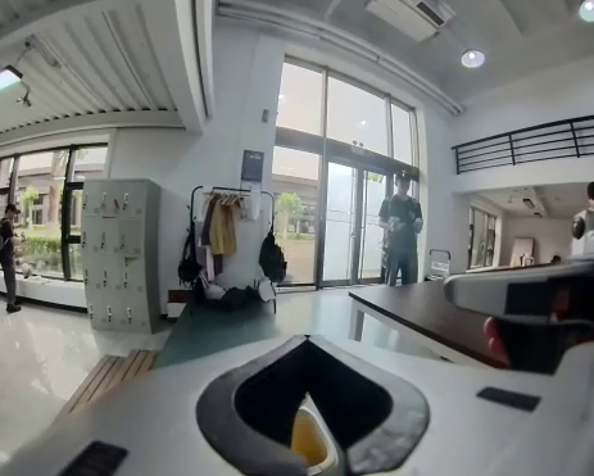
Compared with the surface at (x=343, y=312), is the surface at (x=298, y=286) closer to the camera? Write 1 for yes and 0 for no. 0
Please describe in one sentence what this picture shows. The picture shows a wide-angle view over a gripper of a bright indoor space with tall windows and glass doors, a grey locker cabinet, a rack of hanging clothes, a dark-topped table and several people.
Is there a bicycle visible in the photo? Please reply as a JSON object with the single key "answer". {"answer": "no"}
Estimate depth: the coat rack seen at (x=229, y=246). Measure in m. I'd say 2.46 meters.
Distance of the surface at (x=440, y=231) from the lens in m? 4.18 meters or so.
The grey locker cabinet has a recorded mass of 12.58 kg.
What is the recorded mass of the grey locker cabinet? The recorded mass of the grey locker cabinet is 12.58 kg.
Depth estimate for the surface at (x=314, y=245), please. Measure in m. Roughly 3.40 meters from the viewpoint.
